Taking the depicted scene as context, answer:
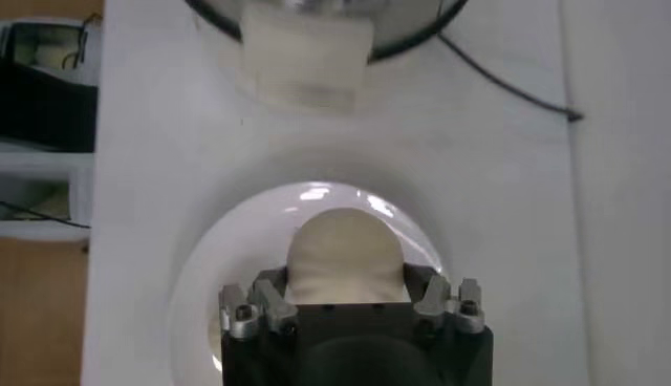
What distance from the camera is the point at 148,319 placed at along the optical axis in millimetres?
375

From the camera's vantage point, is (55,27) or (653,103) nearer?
(653,103)

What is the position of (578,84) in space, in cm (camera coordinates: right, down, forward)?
(32.9, -15.6, 46.7)

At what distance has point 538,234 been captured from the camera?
450 millimetres

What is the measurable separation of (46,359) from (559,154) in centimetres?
139.9

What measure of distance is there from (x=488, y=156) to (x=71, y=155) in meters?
0.94

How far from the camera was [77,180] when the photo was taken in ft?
2.77

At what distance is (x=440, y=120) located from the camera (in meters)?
0.45

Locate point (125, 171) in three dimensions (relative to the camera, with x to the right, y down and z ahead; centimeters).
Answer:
(-24.1, -3.1, 38.9)

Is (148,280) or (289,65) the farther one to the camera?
(148,280)

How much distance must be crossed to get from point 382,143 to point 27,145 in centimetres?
83.0

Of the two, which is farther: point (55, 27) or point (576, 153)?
point (55, 27)

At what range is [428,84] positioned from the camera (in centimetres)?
45.3

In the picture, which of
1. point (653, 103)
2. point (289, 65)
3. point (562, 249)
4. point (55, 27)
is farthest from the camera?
point (55, 27)

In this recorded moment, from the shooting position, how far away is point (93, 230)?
378 millimetres

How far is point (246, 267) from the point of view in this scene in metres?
0.39

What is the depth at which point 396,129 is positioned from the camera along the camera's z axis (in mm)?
440

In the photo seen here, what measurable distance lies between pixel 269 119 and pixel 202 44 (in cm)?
12.2

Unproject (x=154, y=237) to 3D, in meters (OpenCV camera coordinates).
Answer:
(-0.206, 0.043, 0.386)

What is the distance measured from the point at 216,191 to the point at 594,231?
487 millimetres

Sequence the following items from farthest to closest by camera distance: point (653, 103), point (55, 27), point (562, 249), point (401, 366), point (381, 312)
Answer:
1. point (55, 27)
2. point (562, 249)
3. point (653, 103)
4. point (381, 312)
5. point (401, 366)

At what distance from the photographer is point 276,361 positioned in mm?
134

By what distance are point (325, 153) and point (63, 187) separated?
936 mm
